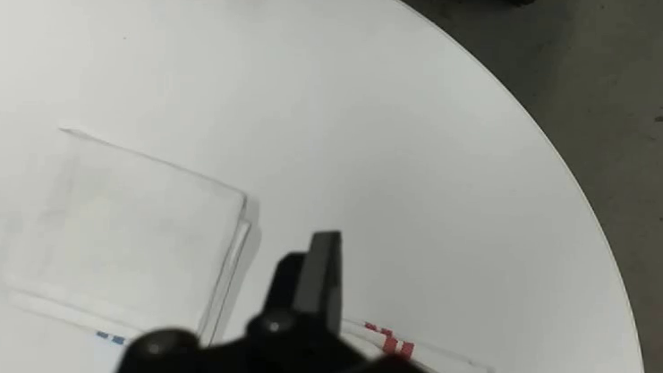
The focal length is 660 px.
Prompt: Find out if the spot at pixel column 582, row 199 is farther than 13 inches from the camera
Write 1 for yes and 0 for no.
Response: 1

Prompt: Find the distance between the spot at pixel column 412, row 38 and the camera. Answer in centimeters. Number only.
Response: 49.8

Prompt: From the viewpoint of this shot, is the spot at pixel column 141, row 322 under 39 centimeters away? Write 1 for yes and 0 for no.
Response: 0

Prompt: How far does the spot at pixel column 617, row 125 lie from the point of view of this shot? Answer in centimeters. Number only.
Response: 123.0

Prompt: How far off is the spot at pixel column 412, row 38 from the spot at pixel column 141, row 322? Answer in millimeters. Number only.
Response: 315

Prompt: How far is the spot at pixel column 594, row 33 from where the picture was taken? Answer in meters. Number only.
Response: 1.211

